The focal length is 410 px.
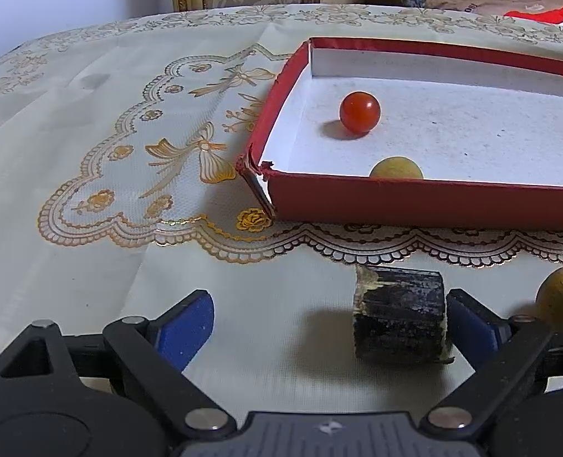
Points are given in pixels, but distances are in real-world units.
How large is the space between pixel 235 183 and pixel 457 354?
0.14 meters

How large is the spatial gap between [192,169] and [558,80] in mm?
312

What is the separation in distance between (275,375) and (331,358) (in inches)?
0.83

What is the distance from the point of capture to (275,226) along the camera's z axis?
20.0cm

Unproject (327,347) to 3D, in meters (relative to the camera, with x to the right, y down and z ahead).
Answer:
(0.016, 0.044, 0.149)

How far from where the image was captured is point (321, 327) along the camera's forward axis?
0.513ft

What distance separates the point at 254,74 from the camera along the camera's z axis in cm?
33.6

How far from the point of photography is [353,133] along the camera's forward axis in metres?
0.26

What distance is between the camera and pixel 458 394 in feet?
0.22

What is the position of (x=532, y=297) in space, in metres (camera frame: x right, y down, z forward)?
(0.108, 0.032, 0.155)

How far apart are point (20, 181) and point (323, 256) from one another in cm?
21.8

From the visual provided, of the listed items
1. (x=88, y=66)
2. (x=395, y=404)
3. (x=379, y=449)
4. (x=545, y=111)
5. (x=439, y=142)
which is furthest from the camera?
(x=88, y=66)

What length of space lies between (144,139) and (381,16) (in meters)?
0.40

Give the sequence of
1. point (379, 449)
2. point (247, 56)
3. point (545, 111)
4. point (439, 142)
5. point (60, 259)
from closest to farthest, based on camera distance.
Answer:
1. point (379, 449)
2. point (60, 259)
3. point (439, 142)
4. point (545, 111)
5. point (247, 56)

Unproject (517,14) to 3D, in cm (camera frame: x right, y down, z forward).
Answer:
(64.8, -59.6, 90.9)

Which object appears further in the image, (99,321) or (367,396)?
(99,321)

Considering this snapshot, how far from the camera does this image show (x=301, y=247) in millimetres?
189

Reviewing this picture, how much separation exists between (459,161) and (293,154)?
0.329ft

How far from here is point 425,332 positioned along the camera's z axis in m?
0.12

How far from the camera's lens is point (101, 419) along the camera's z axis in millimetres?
60

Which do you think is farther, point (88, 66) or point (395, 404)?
point (88, 66)

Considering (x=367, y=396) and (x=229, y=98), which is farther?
(x=229, y=98)

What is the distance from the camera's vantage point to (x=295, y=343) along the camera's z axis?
151mm
